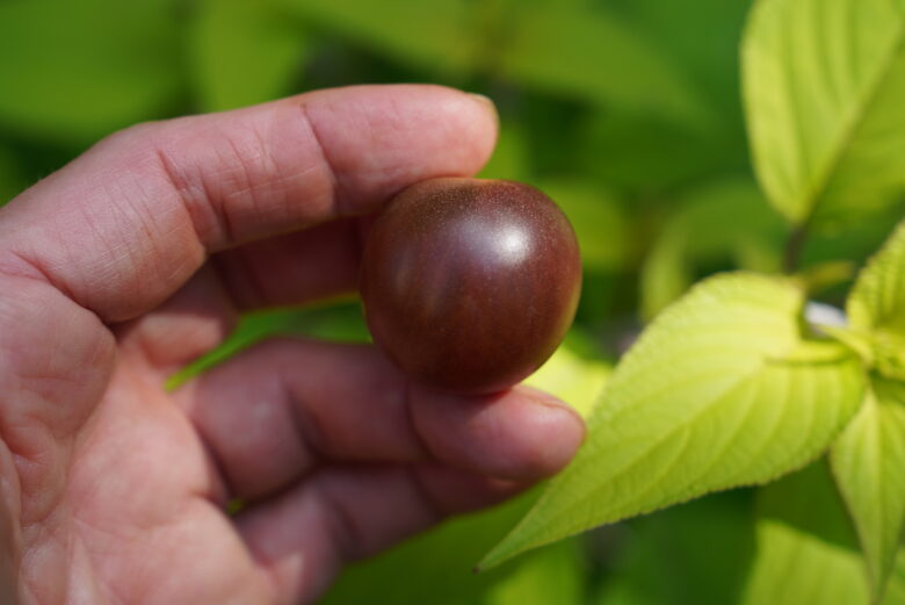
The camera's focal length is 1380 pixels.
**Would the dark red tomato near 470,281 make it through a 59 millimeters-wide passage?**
Yes.

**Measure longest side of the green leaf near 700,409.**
64 millimeters.

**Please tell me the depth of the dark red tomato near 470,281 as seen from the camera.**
205 millimeters.

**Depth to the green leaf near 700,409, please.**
214 millimeters.

